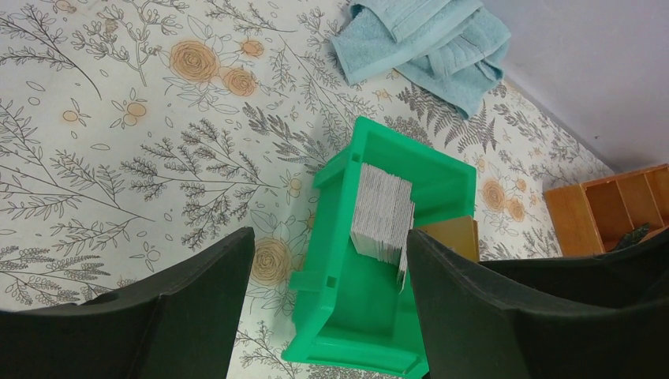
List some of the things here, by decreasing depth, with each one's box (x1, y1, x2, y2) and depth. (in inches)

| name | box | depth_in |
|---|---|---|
| brown wooden box | [544, 164, 669, 257] | 16.2 |
| blue towel | [331, 0, 510, 118] | 15.1 |
| green plastic bin | [282, 117, 476, 379] | 11.8 |
| white card stack | [350, 163, 414, 265] | 9.8 |

